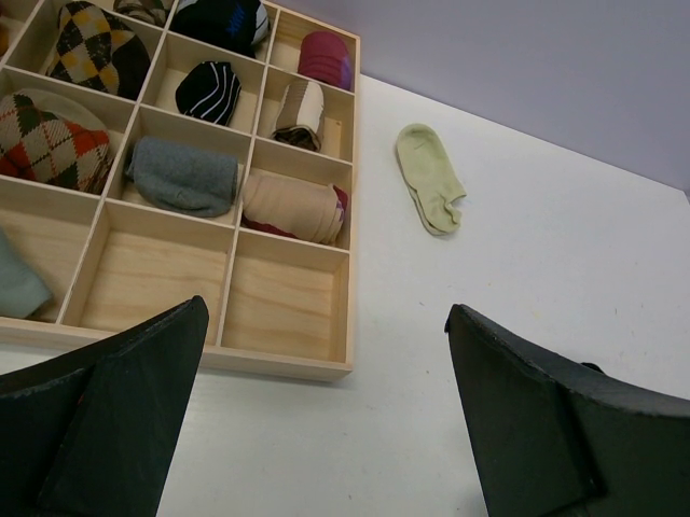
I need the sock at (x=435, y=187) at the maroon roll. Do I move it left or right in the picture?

left

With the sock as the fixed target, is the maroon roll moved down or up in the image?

down

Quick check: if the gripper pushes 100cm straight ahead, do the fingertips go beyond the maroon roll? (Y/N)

Y

